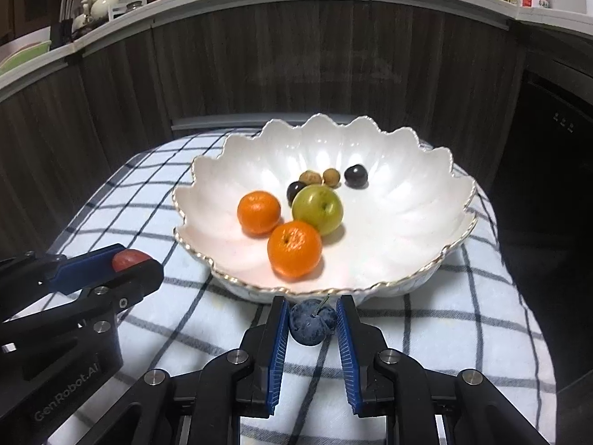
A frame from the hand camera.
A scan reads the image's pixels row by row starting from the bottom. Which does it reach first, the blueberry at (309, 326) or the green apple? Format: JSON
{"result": "the blueberry"}
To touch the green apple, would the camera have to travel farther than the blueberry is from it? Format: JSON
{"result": "yes"}
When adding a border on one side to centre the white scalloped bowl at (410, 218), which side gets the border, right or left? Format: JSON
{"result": "right"}
